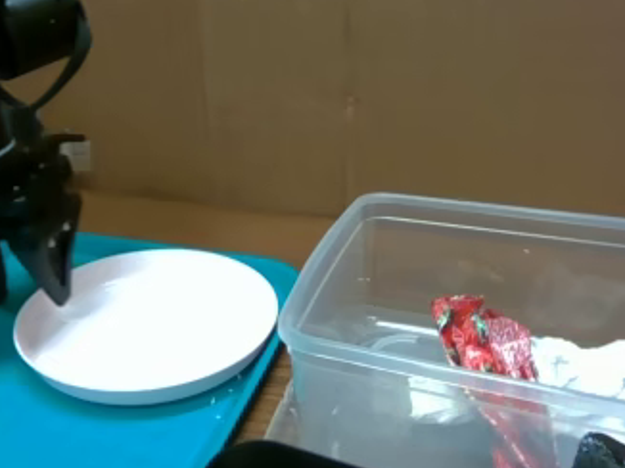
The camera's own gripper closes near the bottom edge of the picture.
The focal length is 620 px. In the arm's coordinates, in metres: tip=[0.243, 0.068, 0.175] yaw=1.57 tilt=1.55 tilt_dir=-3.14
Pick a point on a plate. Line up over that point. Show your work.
Plate: at (162, 327)
Where the gripper would land: below the image
Offset right in the image ≈ -0.084 m
Offset up in the image ≈ 0.313 m
Image right, in the arm's axes = (cos(yaw), sin(yaw)) = (cos(1.57), sin(1.57)) = (0.001, 1.000)
Image up, in the arm's axes = (-sin(yaw), cos(yaw)) = (-1.000, 0.001)
Move = offset right × image right + offset up × image up = -0.084 × (0.001, 1.000) + 0.313 × (-1.000, 0.001) = (-0.313, -0.084) m
New position = tip + move = (0.243, 0.068) + (-0.313, -0.084) = (-0.070, -0.016) m
Length of the move = √((-0.313)² + (-0.084)²) = 0.324 m
Already lined up (within 0.02 m)? 0.324 ≥ 0.02, so no
